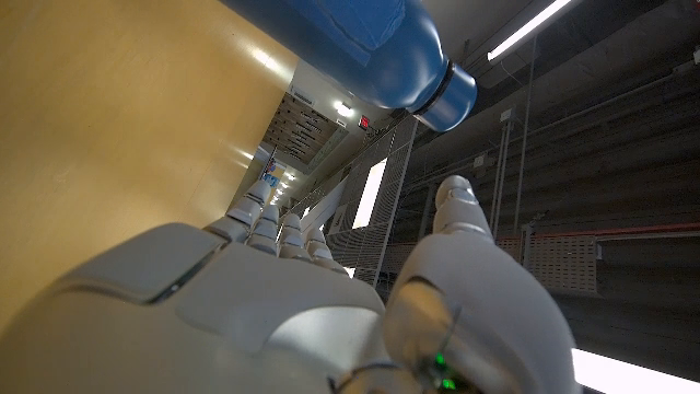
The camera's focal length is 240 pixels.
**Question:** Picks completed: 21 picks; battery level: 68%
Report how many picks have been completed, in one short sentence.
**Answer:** 21 picks have been completed.

**Question:** Would you say the point at 430,47 sits under 23 cm away from the camera? True or false?
**Answer:** True.

**Question:** The bottle at 350,45 — depth?
**Answer:** 13.9 cm.

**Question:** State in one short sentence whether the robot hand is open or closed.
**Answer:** The robot hand is open.

**Question:** Estimate the distance from the camera to the point at 311,42.
**Answer:** 14.4 cm.

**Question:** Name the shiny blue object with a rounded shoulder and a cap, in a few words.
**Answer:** A blue bottle

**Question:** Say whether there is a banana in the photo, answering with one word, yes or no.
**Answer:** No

